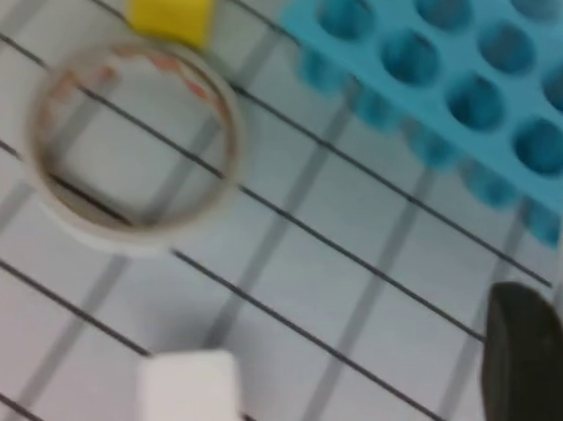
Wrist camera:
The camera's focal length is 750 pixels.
Query: With the wrist camera held in place, toward which side should the tape roll be moved to centre it horizontally in the image?
Result: right
Query: Compared with 0.24 metres, is the tape roll narrower?
Result: yes
